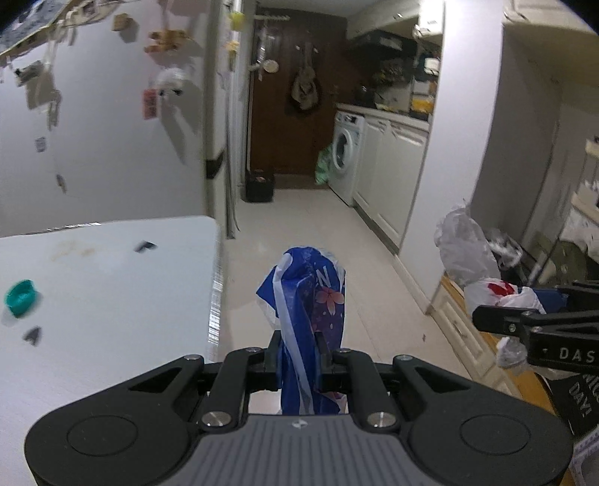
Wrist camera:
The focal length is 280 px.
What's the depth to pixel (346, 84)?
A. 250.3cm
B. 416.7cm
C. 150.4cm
A. 250.3cm
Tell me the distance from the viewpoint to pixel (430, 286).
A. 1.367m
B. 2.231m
A. 1.367m
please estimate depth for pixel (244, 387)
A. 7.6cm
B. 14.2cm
A. 7.6cm
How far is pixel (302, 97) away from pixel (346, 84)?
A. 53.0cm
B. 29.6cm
A. 53.0cm
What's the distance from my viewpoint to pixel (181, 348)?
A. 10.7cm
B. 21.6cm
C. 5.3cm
B. 21.6cm
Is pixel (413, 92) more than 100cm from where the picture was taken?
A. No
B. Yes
B. Yes
